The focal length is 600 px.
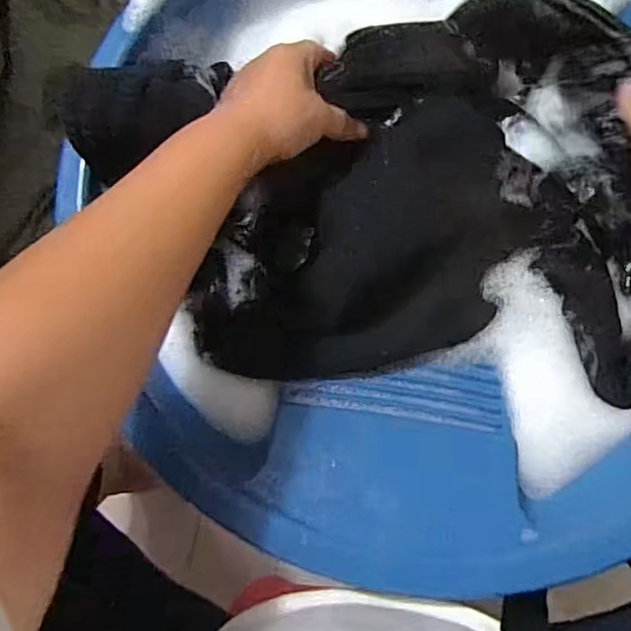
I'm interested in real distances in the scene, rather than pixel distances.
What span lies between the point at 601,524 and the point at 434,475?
9.6cm

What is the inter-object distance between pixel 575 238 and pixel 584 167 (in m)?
0.055

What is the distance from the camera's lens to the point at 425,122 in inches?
16.37

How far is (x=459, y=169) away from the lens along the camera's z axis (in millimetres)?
420

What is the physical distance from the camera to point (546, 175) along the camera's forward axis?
43.1 cm

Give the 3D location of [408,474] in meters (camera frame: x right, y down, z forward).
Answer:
(0.057, 0.094, 0.387)

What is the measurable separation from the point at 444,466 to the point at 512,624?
0.085 m

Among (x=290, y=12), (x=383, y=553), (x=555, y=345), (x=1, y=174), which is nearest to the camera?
(x=383, y=553)

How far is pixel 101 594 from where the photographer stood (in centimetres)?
38.0

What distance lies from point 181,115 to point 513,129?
241 mm

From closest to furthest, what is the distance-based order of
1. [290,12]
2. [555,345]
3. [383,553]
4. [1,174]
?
1. [383,553]
2. [555,345]
3. [290,12]
4. [1,174]

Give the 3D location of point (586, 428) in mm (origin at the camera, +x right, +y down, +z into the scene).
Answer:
(173, 70, 398)

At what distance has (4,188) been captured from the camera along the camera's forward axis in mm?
664

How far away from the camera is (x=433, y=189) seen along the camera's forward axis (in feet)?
1.379

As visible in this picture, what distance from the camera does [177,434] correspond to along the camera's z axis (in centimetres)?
39.8

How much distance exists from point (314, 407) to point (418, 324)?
91mm

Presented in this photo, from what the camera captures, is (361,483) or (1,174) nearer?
(361,483)

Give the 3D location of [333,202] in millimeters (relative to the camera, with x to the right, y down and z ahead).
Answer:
(13, -78, 408)

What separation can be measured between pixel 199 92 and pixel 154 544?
1.842 feet

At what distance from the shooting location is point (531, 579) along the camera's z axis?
1.201ft

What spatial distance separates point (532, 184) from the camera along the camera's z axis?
424 millimetres

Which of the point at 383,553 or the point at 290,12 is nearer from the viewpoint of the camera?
the point at 383,553
